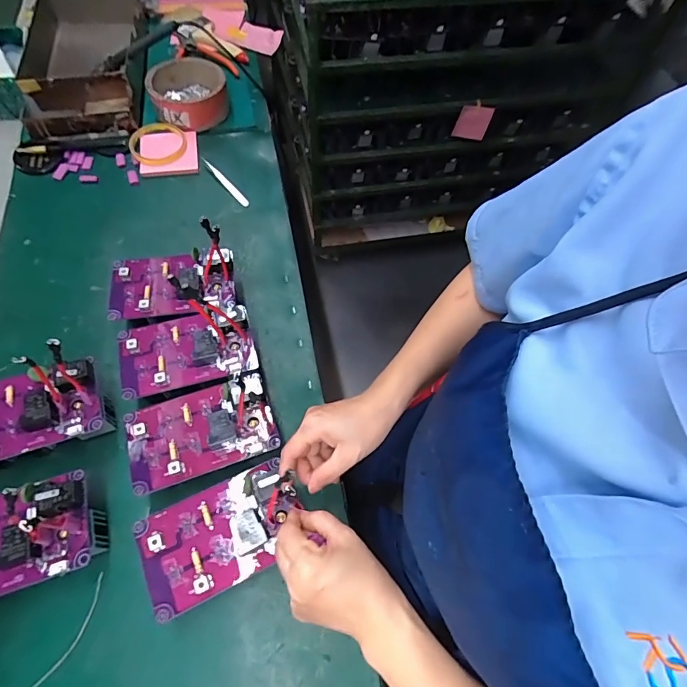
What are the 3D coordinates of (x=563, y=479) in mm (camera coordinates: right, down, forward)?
(105, 65, 203)

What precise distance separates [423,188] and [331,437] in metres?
1.133

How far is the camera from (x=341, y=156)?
1.147m

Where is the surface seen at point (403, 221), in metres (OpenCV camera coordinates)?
(0.201, -0.408, 1.418)

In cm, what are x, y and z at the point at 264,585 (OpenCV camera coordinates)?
(-7.6, 23.1, 40.6)

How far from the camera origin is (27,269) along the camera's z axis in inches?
21.88

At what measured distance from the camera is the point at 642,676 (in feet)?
0.563

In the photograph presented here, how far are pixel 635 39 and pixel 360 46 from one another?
28.54 inches

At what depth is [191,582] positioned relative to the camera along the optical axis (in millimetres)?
358

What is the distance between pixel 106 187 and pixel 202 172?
14.1 cm

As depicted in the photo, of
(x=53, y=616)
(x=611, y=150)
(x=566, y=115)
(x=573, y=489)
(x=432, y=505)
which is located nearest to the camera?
(x=573, y=489)

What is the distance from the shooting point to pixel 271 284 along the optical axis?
22.51 inches

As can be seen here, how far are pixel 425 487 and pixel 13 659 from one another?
39.7 centimetres

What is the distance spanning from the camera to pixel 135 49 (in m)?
0.674

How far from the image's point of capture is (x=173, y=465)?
0.396 m

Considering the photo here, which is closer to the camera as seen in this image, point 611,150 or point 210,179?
point 611,150

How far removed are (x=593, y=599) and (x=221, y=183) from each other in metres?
0.645

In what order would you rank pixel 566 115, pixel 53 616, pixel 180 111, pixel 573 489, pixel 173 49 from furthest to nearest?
pixel 566 115 > pixel 173 49 > pixel 180 111 > pixel 53 616 > pixel 573 489

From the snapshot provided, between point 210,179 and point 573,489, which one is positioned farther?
point 210,179

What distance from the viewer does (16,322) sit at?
1.687ft

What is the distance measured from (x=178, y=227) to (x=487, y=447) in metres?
0.537

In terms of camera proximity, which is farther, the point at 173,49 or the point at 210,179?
the point at 173,49

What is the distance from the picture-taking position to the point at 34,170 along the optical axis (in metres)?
0.628
